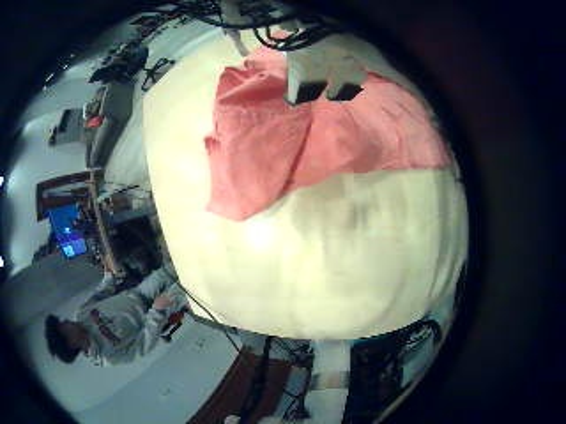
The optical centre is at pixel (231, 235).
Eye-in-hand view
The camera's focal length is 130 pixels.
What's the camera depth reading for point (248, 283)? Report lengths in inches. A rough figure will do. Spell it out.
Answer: ten inches
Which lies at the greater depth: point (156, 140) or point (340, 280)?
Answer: point (156, 140)
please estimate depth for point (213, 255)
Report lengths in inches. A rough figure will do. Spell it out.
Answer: eleven inches
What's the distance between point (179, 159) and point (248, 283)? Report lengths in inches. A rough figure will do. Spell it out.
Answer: twelve inches
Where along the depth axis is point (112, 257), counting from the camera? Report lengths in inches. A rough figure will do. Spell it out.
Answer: twenty-seven inches
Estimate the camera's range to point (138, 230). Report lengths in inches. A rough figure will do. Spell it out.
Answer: sixty-seven inches
